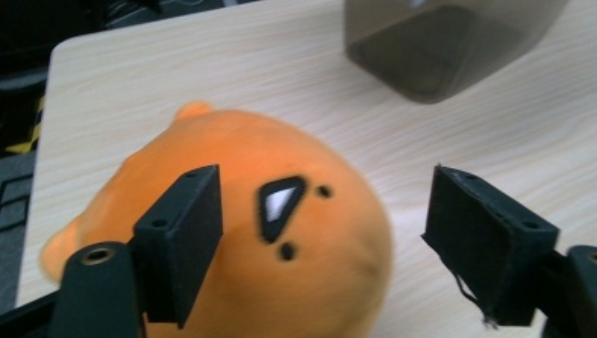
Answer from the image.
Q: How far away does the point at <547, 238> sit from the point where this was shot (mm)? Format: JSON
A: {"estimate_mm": 66}
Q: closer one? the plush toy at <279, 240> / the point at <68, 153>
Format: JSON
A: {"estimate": "plush toy at <279, 240>"}
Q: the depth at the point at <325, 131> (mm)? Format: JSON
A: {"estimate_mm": 283}
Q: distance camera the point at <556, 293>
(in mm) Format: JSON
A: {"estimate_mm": 64}
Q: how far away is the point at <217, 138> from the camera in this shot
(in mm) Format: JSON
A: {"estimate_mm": 129}
